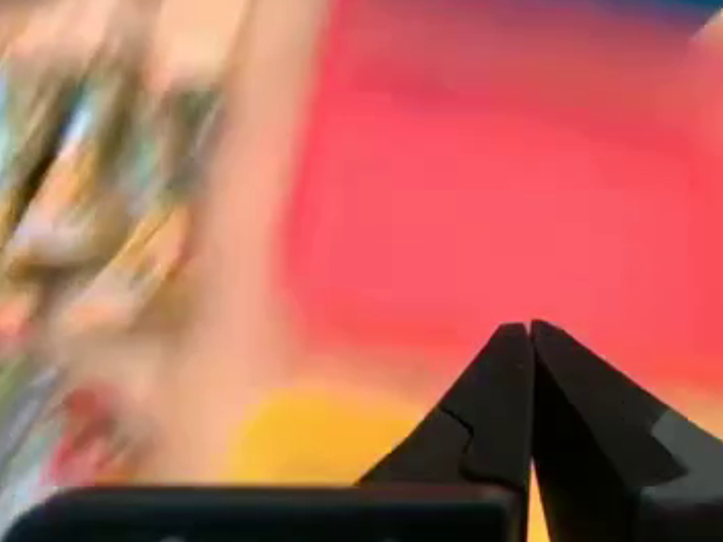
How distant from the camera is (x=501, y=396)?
0.076m

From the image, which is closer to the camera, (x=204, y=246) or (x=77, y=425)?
(x=77, y=425)

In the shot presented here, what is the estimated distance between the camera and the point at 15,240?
0.907 feet

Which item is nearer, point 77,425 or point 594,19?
point 77,425

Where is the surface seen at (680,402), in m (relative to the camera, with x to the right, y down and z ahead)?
(0.152, 0.063, 0.302)

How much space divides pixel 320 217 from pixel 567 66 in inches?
6.69

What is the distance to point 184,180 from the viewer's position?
0.296 m

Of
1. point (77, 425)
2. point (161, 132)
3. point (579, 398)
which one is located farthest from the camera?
point (161, 132)

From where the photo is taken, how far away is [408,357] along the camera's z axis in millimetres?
296

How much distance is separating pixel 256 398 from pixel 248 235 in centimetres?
7.3

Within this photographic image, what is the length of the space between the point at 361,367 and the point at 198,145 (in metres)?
0.123

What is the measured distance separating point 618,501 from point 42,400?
0.250 m

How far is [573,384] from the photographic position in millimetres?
79

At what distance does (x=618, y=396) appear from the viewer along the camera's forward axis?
0.244ft

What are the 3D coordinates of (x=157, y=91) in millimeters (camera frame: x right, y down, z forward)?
(-88, -79, 303)

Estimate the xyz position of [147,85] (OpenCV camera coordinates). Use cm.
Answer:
(-9.3, -8.2, 30.4)

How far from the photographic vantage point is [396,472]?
0.202 feet

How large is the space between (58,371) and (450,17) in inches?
9.67

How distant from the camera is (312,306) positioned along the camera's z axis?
0.970 feet

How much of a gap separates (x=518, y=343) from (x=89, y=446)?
210 millimetres

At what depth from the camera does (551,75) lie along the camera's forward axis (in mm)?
367

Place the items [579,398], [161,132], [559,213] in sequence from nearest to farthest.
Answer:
[579,398] < [161,132] < [559,213]

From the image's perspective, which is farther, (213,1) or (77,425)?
(213,1)
